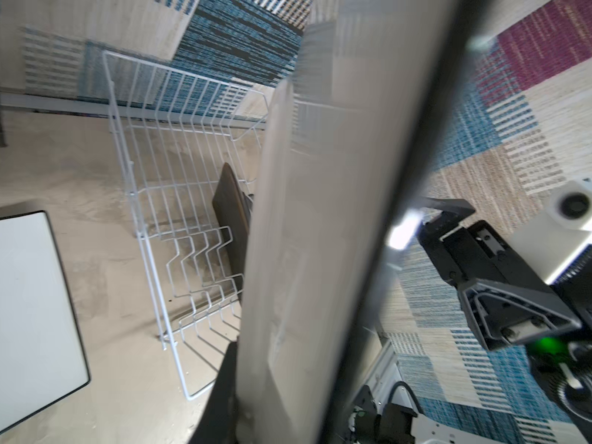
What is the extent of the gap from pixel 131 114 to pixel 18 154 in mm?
190

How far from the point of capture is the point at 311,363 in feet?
0.217

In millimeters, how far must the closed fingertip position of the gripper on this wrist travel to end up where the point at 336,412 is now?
38

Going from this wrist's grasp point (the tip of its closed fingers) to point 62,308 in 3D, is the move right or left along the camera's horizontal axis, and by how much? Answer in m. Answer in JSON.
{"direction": "left", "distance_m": 0.281}

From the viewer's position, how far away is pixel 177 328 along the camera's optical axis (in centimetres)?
39.1

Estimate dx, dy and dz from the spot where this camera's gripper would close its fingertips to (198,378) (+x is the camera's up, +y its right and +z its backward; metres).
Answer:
(-0.193, -0.147, -0.303)

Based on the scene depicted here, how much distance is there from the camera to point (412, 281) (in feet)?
2.683

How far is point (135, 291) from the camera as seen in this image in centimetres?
35.8

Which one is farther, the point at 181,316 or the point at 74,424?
the point at 181,316

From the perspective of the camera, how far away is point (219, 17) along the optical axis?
37.6cm

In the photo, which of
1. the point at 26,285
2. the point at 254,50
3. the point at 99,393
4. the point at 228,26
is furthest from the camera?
the point at 254,50

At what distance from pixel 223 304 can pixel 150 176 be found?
26.2 centimetres

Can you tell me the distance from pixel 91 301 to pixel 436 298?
83.6 cm

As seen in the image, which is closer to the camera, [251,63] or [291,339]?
[291,339]

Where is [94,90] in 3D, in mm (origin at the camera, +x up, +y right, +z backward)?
(214, -350, -378)

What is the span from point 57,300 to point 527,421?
3.412ft

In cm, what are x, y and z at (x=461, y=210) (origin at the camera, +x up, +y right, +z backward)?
(1.3, 18.1, -30.6)

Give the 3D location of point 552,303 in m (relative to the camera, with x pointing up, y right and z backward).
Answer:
(-0.059, 0.197, -0.228)

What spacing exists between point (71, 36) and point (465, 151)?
2.704ft

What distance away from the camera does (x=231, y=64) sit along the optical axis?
48.1cm

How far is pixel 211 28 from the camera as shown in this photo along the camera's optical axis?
38.7 centimetres

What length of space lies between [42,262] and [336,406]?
38.8 centimetres

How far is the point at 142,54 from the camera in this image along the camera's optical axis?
368 millimetres

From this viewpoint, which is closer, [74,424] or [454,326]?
[74,424]

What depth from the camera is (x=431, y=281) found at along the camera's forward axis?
2.579 feet

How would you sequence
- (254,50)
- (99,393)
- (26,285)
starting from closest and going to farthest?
(26,285) → (99,393) → (254,50)

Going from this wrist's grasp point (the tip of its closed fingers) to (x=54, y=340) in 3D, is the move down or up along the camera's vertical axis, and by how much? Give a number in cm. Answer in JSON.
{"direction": "down", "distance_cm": 8.8}
